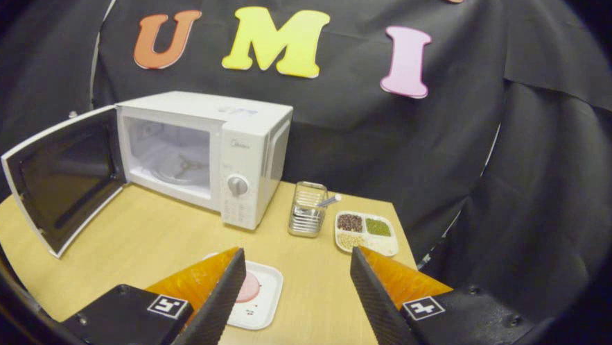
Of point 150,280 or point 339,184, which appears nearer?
point 150,280

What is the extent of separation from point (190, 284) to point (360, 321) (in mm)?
331

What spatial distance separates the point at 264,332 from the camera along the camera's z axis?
0.805ft

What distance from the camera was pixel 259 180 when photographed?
0.40 m

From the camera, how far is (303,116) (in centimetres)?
68.6

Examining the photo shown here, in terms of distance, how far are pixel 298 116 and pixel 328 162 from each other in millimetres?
199

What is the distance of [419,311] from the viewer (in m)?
0.07

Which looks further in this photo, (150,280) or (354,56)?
(354,56)

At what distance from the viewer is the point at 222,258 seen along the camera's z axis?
12.7cm

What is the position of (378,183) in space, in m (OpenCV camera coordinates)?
(0.258, 0.046, 0.773)

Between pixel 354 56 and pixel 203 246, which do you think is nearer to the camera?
pixel 203 246

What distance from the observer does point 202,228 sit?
1.388ft

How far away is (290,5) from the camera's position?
537mm

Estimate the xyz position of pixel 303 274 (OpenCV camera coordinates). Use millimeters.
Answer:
(-3, 214, 377)

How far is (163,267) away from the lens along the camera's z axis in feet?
0.98

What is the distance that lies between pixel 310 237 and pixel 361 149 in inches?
15.18

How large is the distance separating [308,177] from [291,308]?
52.9cm

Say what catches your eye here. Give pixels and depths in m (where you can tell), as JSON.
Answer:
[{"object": "microwave", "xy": [204, 150]}, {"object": "food tray", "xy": [260, 298], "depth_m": 0.303}]
